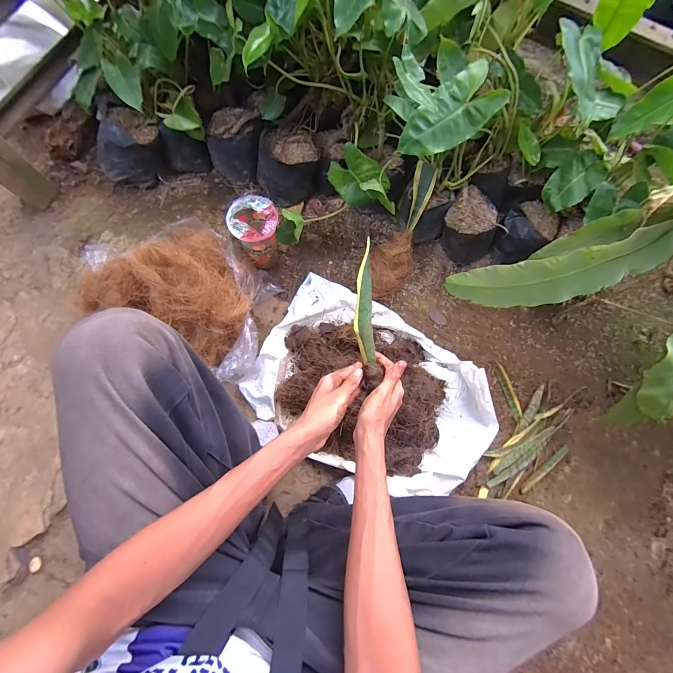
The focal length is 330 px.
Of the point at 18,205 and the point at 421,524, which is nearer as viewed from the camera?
the point at 421,524

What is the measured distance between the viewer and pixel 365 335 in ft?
1.63

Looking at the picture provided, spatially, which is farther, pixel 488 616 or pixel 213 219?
pixel 213 219

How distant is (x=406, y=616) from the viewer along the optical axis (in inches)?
13.05

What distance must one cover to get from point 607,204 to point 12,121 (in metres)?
1.17

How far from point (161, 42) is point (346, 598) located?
89.1 centimetres

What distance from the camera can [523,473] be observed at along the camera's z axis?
66.6 cm

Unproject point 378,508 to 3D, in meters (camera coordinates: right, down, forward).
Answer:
(0.049, 0.203, 0.390)

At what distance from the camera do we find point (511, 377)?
72.0cm

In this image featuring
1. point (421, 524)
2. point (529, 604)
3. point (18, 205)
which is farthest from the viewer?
point (18, 205)

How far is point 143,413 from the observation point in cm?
32.0

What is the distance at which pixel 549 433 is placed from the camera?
68.0 cm

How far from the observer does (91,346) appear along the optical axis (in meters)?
0.30

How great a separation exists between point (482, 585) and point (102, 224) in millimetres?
954

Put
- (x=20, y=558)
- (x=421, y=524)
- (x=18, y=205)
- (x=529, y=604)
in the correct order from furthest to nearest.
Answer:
(x=18, y=205), (x=20, y=558), (x=421, y=524), (x=529, y=604)

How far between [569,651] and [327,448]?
0.58m

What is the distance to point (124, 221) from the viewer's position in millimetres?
759

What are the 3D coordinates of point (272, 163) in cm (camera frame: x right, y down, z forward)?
(-13.0, -35.1, 67.3)

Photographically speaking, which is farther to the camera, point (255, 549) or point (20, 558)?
point (20, 558)

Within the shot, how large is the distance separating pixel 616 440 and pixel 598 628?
35.4cm

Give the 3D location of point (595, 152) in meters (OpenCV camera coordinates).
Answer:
(0.439, -0.311, 0.560)

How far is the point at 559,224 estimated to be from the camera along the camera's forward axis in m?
0.68

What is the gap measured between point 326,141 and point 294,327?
15.89 inches
